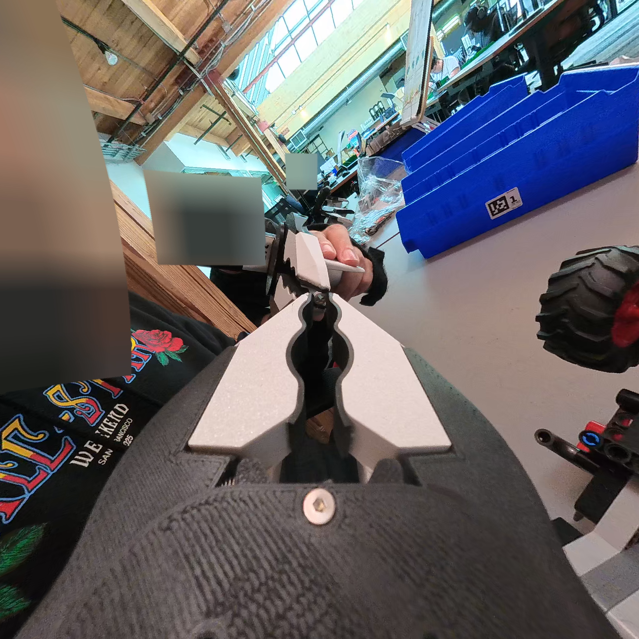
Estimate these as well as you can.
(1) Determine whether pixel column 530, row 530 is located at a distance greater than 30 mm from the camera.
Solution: yes
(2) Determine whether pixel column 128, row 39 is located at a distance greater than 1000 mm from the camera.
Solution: yes
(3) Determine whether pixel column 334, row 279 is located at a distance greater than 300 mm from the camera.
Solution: no
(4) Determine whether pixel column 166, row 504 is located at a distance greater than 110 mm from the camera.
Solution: no
